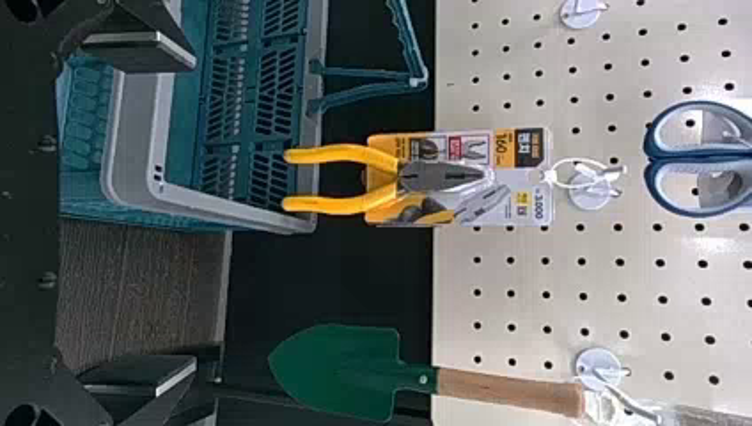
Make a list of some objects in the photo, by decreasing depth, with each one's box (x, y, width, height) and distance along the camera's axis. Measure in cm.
teal plastic basket: [59, 0, 248, 231]; 43.2 cm
white wall hook: [575, 348, 56, 44]; 31.2 cm
yellow pliers: [282, 144, 204, 71]; 28.7 cm
green garden trowel: [270, 325, 315, 97]; 27.9 cm
blue scissors: [644, 101, 108, 117]; 23.7 cm

